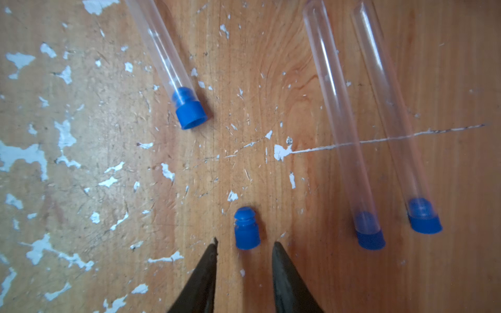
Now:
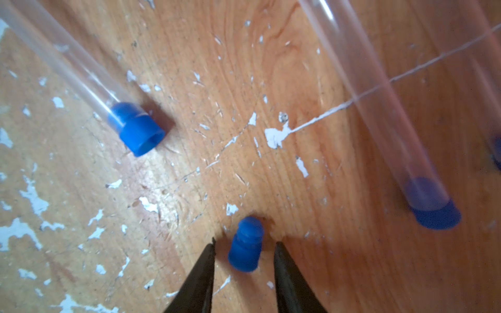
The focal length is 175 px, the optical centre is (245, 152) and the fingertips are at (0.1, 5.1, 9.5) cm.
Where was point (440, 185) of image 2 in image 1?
[376, 220]
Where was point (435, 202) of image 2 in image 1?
[371, 229]
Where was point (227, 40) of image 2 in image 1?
[268, 78]
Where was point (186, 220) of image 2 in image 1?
[193, 194]
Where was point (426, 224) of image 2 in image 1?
[363, 245]
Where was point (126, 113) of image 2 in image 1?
[187, 95]
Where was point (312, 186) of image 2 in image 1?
[296, 197]
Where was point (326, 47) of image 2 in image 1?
[326, 107]
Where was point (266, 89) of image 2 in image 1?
[283, 117]
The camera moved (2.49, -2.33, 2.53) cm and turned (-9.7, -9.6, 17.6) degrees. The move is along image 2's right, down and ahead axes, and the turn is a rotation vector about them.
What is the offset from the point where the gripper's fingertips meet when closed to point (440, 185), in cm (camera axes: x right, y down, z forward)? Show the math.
In image 1: (376, 220)
Lens distortion: small, but non-square pixels can throw off triangulation
Estimated depth ≈ 8.1 cm
Right of the camera = (x - centre x) * depth / focal length = (440 - 245) * 8.1 / 175 = 9.0 cm
Down from the camera = (y - centre y) * depth / focal length = (185 - 152) * 8.1 / 175 = 1.5 cm
From the fingertips = (right, down, depth) - fingertips = (9.0, 1.5, 8.1) - (0.1, 5.1, 9.5) = (8.9, -3.6, -1.4) cm
Between the fingers? no
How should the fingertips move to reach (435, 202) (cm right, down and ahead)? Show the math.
In image 1: (371, 229)
Lens distortion: small, but non-square pixels can throw off triangulation
Estimated depth ≈ 8.2 cm
Right of the camera = (x - centre x) * depth / focal length = (435 - 245) * 8.2 / 175 = 8.9 cm
Down from the camera = (y - centre y) * depth / focal length = (202 - 152) * 8.2 / 175 = 2.3 cm
From the fingertips = (right, down, depth) - fingertips = (8.9, 2.3, 8.2) - (0.1, 5.1, 9.5) = (8.8, -2.8, -1.3) cm
Between the fingers? no
